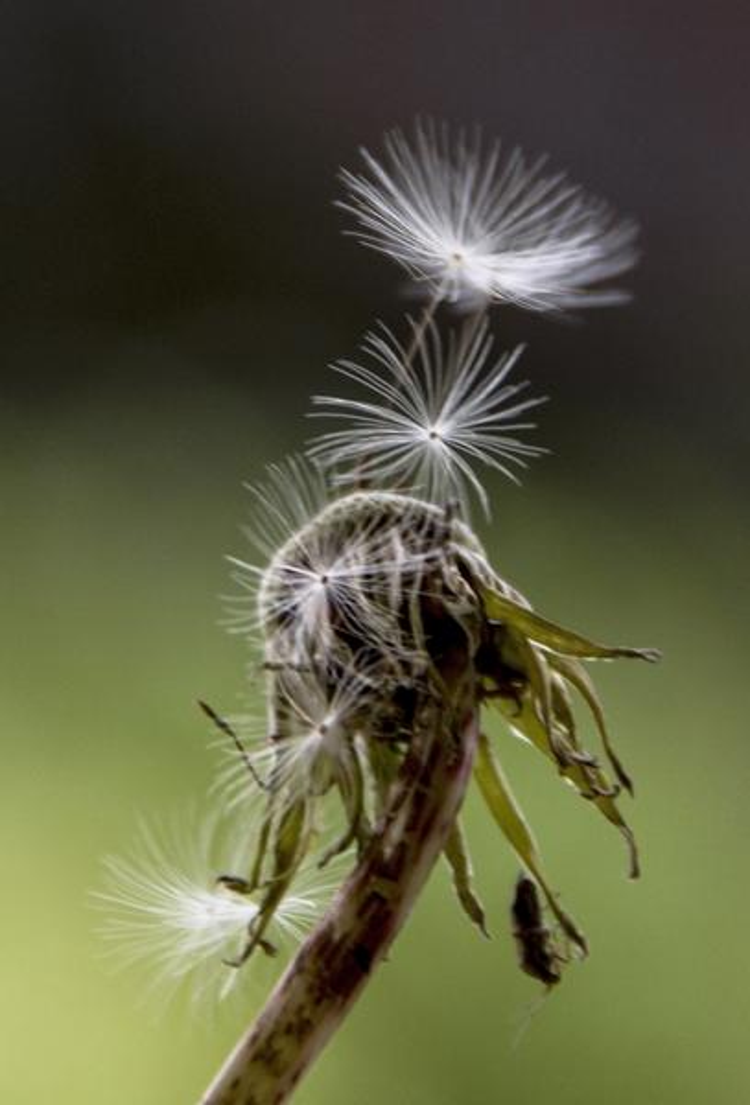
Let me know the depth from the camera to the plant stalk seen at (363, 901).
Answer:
87 mm.
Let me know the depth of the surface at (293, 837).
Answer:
91 mm.
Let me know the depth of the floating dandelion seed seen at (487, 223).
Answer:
110 mm.
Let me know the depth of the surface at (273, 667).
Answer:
91 mm.
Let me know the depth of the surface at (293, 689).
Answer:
91 mm.
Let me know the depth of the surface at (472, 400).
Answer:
103 mm.
